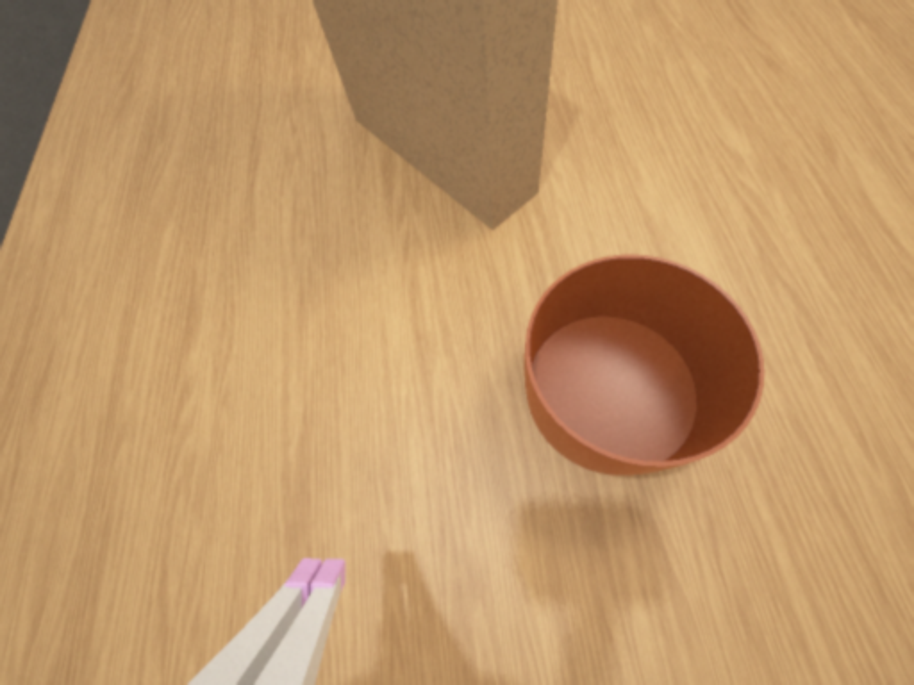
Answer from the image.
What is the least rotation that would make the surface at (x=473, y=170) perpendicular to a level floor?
0 deg
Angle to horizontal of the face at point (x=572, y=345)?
0 deg
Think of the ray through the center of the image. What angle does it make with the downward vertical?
24 deg
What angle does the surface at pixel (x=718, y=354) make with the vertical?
3 deg
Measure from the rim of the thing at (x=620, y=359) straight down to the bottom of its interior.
61 millimeters
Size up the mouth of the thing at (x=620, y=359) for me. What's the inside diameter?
101 millimeters
